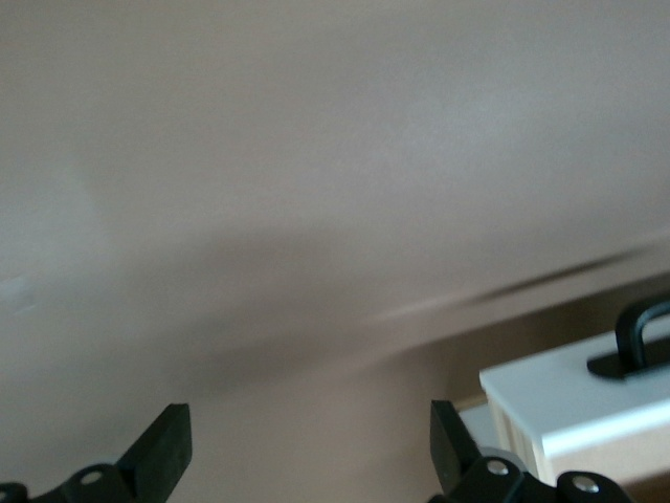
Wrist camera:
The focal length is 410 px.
What's the z-distance of the spot at [44, 122] from the camera?
1. 32.6 cm 2. 17.1 cm
=> 1
How far away from the viewer does the panel near [565, 403] sit?
1. 12.4 cm 2. 41.1 cm 3. 22.5 cm
=> 3
Quick one: how much further out is the spot at [124, 277] than the handle near [639, 335]?
1. 5.8 cm 2. 8.6 cm 3. 13.0 cm
=> 3
What's the range from the camera to the spot at [606, 113]?
1. 35.7 cm 2. 107.9 cm 3. 62.0 cm
=> 1
